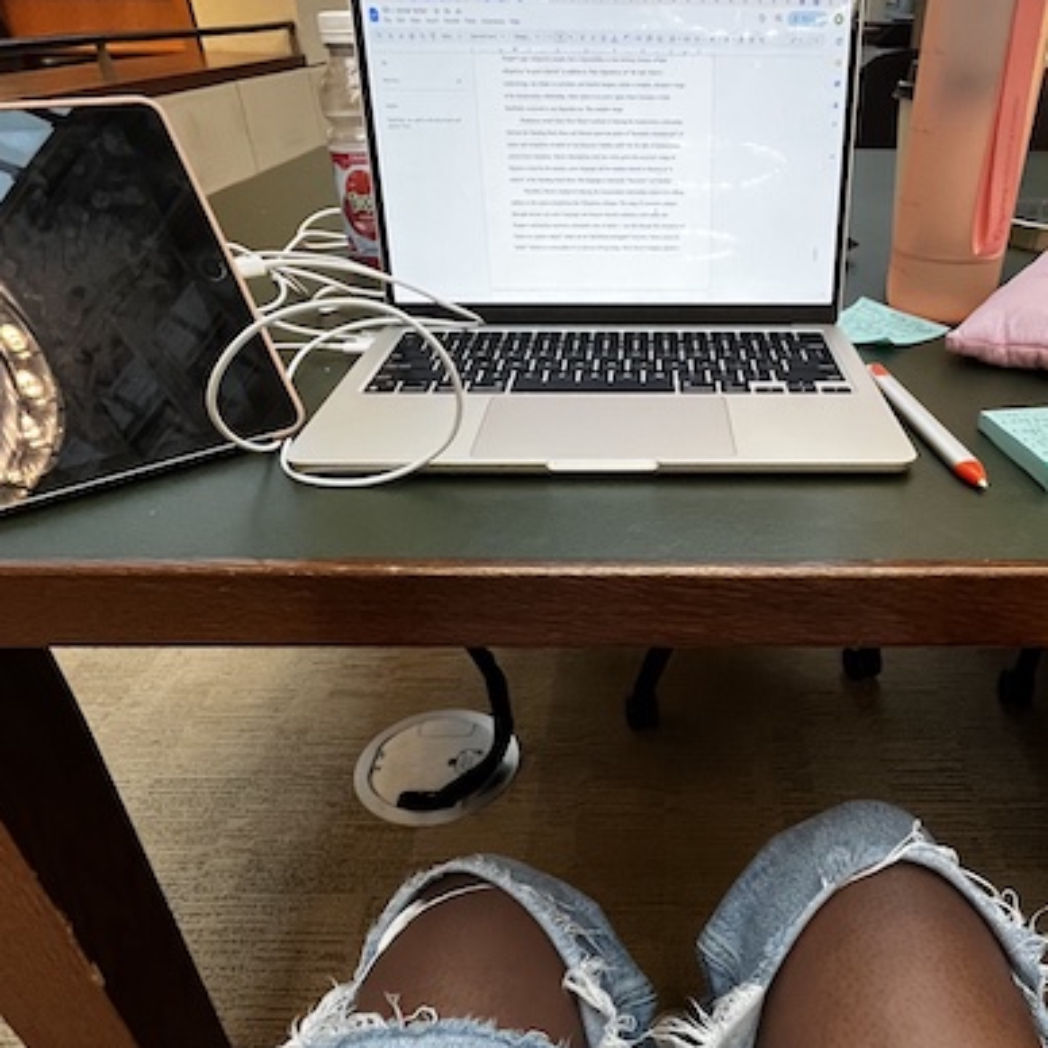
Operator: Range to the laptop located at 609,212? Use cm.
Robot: 64.4
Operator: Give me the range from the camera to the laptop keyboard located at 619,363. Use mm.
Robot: 618
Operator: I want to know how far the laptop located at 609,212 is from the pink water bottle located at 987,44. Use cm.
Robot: 23.1
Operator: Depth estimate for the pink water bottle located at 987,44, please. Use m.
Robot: 0.635
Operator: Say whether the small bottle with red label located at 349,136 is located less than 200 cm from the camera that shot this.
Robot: Yes.
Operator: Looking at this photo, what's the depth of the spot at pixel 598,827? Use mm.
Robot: 1106
